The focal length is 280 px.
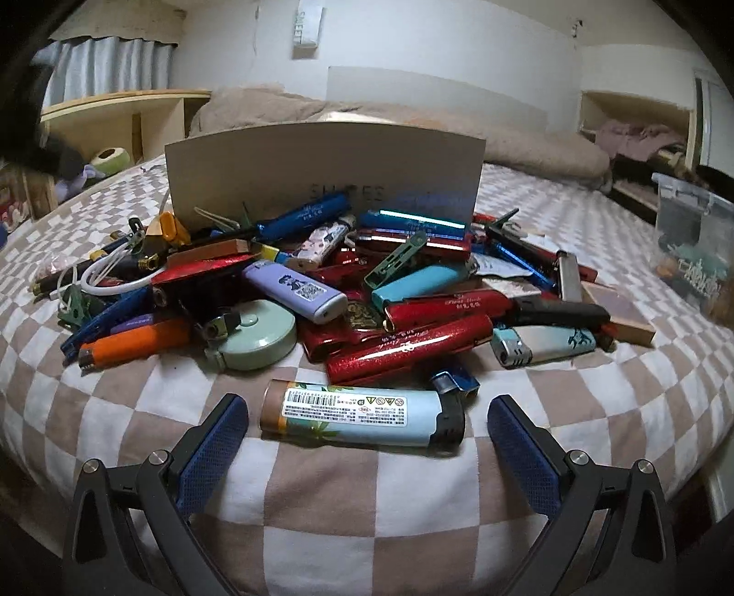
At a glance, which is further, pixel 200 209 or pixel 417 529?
pixel 200 209

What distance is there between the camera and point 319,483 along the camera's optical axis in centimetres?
8.6

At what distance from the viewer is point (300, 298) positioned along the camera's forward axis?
14.4cm

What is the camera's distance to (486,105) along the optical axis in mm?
1053

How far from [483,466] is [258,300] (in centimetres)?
14.3

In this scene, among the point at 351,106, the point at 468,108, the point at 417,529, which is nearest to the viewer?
the point at 417,529

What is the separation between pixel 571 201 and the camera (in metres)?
0.659

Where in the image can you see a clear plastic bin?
(693, 248)

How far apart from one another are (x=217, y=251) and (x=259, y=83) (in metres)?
1.356

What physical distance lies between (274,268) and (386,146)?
139 millimetres

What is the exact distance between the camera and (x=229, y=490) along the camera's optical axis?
0.079m

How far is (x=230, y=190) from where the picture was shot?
0.219 meters

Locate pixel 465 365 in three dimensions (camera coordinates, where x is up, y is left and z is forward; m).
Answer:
(-0.026, -0.049, 0.138)

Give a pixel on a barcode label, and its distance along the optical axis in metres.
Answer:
(363, 413), 0.103 metres

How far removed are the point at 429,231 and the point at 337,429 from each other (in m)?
0.156

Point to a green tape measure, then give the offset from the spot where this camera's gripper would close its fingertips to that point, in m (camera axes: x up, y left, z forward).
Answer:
[257, 339], offset (0.025, 0.054, -0.003)

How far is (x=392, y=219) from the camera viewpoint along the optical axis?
207 millimetres

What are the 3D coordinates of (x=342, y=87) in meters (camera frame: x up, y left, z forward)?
(1.074, 0.127, 1.013)

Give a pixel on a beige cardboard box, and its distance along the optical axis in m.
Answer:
(321, 170), 0.217 m

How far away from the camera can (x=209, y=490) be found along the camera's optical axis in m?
0.067

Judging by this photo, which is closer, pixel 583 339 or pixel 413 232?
pixel 583 339
